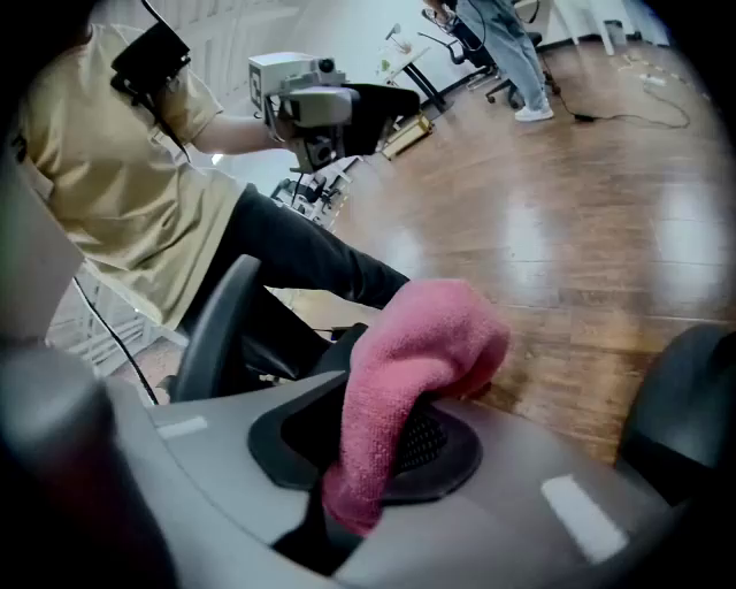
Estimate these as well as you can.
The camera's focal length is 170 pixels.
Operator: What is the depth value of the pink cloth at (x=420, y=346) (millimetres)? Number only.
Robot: 72
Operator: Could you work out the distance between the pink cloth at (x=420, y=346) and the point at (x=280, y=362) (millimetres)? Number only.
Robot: 416
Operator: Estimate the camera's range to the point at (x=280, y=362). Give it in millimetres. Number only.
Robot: 375
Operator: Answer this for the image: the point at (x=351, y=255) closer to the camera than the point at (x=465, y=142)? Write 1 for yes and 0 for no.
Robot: 1
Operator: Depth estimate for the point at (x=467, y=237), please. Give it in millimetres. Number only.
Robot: 719
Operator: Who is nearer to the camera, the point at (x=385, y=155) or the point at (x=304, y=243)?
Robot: point at (x=304, y=243)
